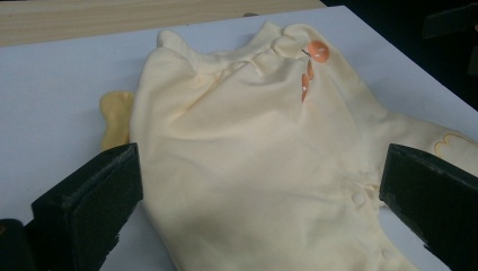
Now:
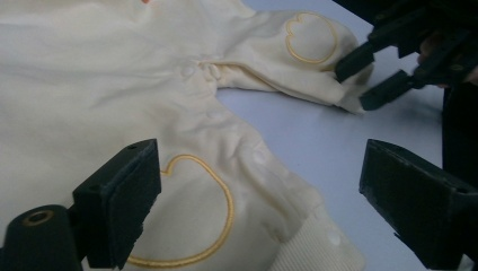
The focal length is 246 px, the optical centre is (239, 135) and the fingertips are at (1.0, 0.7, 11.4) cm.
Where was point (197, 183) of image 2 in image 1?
out of view
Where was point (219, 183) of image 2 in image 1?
out of view
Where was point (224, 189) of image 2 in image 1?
out of view
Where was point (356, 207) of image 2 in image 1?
out of view
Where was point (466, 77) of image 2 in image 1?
out of view
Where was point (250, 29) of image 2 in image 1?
[391, 140]
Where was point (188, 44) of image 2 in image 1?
[346, 157]
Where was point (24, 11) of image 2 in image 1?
[232, 123]
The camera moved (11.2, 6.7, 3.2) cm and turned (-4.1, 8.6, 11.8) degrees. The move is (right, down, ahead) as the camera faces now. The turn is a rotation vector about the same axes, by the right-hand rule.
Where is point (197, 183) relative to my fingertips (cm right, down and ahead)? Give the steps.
In image 1: out of view, so can't triangulate
Estimated depth: about 12.9 cm
Right of the camera = (x - centre x) * depth / focal length = (197 - 239) * 12.9 / 246 = -2.2 cm
Down from the camera = (y - centre y) * depth / focal length = (183 - 135) * 12.9 / 246 = 2.5 cm
Offset = (right, down, depth) - fingertips = (-2.2, 2.5, 12.9) - (1.0, 0.7, 11.4) = (-3.2, 1.8, 1.5) cm
Is that point where the fingertips would close? no
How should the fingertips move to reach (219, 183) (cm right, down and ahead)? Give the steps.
In image 1: out of view, so can't triangulate
Estimated depth: about 12.9 cm
Right of the camera = (x - centre x) * depth / focal length = (219 - 239) * 12.9 / 246 = -1.0 cm
Down from the camera = (y - centre y) * depth / focal length = (183 - 135) * 12.9 / 246 = 2.5 cm
Offset = (right, down, depth) - fingertips = (-1.0, 2.5, 12.9) - (1.0, 0.7, 11.4) = (-2.0, 1.8, 1.5) cm
Is that point where the fingertips would close? no
